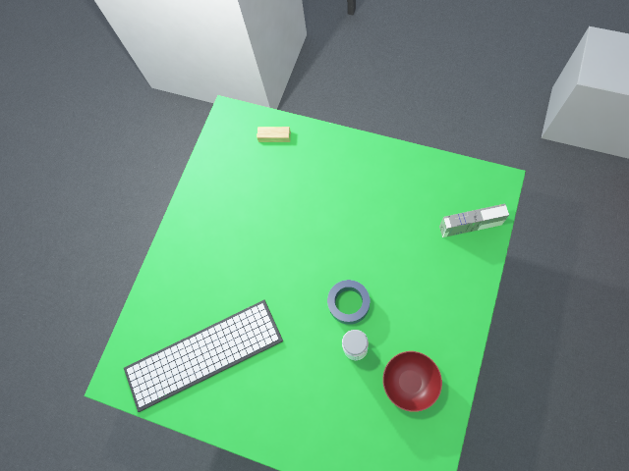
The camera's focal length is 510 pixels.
How far back from the lens is the spot at (190, 317) in cm? Answer in a sentence. -> The spot at (190, 317) lies at roughly 146 centimetres from the camera.
What's the camera depth reading for the block near (273, 133) in cm? Answer in a sentence. -> The camera sees the block near (273, 133) at a depth of 159 centimetres.
Need depth of the bowl near (412, 381) from the camera. Report lengths in cm. Answer in a sentence. -> Measured from the camera, the bowl near (412, 381) is 135 centimetres away.
depth from camera for the box near (474, 220)
Report lengths in cm. Answer in a sentence. -> The camera depth at the box near (474, 220) is 139 centimetres.
